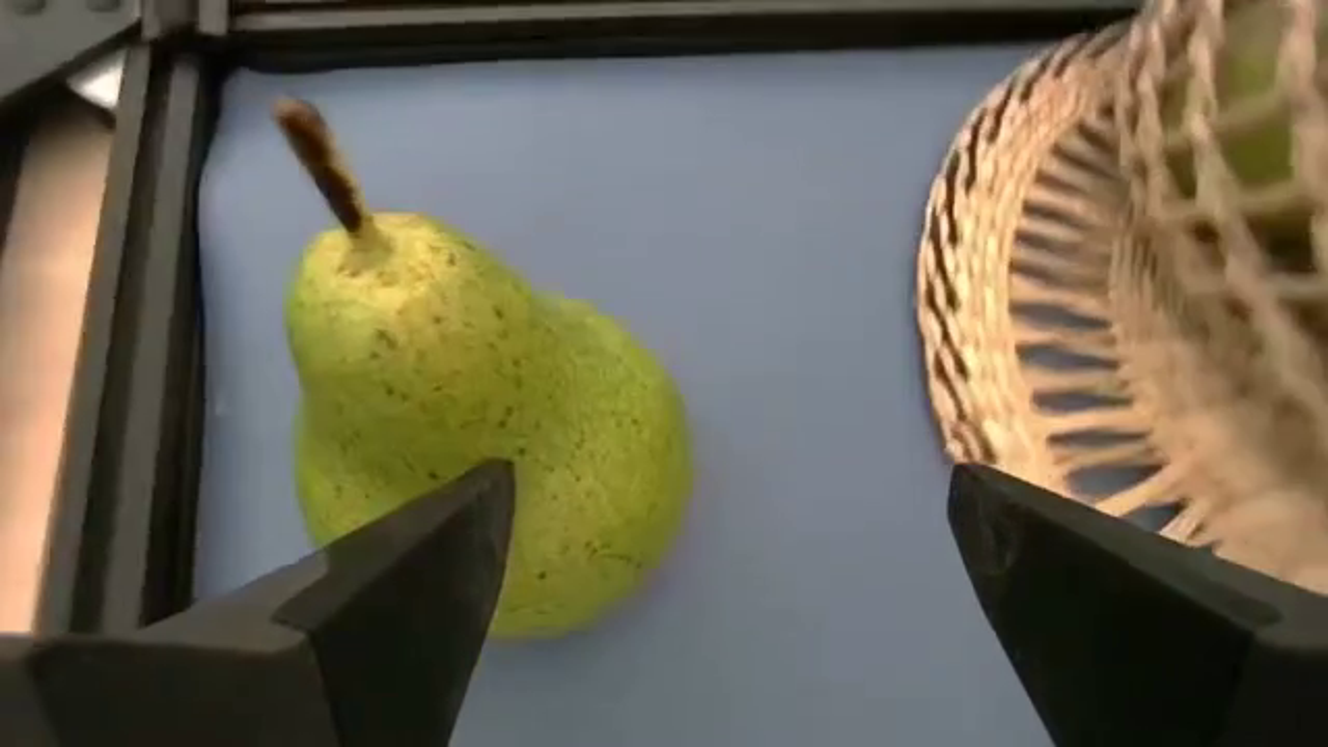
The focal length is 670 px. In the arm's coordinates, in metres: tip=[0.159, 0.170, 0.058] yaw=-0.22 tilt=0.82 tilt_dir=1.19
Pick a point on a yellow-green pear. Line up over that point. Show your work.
Yellow-green pear: pixel (467, 424)
Spot straight below the gripper: (662, 576)
Offset right in the image ≈ -0.045 m
Offset up in the image ≈ 0.013 m
Image right, in the arm's axes = (cos(yaw), sin(yaw)) = (cos(-0.22), sin(-0.22)) = (0.976, -0.218)
Image up, in the arm's axes = (-sin(yaw), cos(yaw)) = (0.218, 0.976)
Move = offset right × image right + offset up × image up = -0.045 × (0.976, -0.218) + 0.013 × (0.218, 0.976) = (-0.041, 0.022) m
New position = tip + move = (0.159, 0.170) + (-0.041, 0.022) = (0.118, 0.192) m
Length of the move = √((-0.041)² + 0.022²) = 0.047 m
Lined up before moving (within 0.02 m)? 0.047 ≥ 0.02, so no
